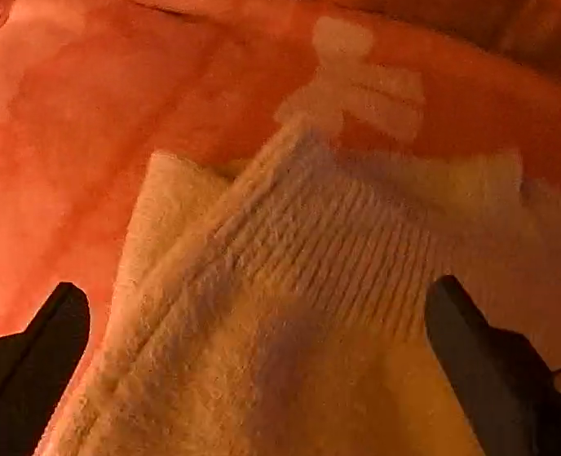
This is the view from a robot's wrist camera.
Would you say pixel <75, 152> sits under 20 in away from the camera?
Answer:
yes
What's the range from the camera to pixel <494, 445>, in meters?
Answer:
0.078 m
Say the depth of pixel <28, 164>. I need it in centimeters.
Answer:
23.0 cm
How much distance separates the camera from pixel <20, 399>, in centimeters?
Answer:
7.8 cm
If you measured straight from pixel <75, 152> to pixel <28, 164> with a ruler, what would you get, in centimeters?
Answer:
2.6 cm
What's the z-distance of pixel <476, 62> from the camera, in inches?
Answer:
11.6 in
